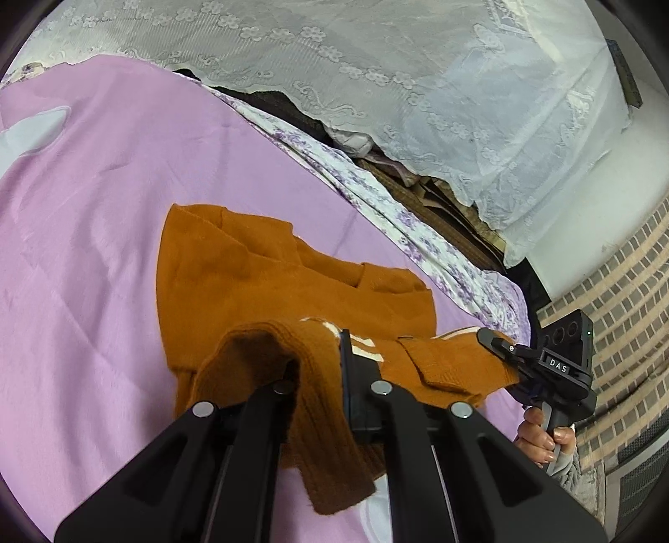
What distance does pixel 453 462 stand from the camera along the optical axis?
5.3cm

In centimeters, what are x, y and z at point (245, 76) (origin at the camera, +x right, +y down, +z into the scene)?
(-19.1, -43.5, 41.6)

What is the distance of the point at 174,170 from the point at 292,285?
0.608ft

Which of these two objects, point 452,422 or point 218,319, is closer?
point 452,422

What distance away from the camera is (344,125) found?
1.706 ft

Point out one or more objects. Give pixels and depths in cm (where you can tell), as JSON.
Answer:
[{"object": "small orange knitted cardigan", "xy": [267, 292], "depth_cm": 21.4}, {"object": "pink bedsheet", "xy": [92, 217]}]

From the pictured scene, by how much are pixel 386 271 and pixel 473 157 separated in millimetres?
456

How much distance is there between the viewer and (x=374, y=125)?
0.518 meters

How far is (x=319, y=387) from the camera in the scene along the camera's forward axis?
0.263 feet

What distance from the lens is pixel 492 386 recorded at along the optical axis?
0.179m

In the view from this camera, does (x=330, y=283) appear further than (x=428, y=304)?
No

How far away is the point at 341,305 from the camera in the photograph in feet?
0.835

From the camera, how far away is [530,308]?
773 millimetres

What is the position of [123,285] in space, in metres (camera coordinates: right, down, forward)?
(-0.152, 0.008, 0.142)

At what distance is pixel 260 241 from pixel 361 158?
18.33 inches

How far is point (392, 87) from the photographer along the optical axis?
0.449 m

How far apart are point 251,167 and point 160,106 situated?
0.607ft
